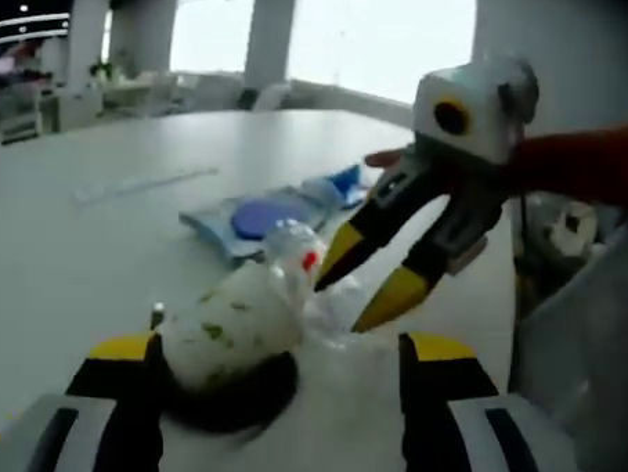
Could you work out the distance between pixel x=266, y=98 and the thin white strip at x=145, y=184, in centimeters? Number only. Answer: 114.8
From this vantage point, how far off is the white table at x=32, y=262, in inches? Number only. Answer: 8.5
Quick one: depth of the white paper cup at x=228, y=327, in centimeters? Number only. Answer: 16.0
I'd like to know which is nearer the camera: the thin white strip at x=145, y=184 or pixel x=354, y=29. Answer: thin white strip at x=145, y=184
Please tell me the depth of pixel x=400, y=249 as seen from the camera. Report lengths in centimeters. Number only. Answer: 40.9
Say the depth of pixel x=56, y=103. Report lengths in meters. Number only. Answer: 1.771
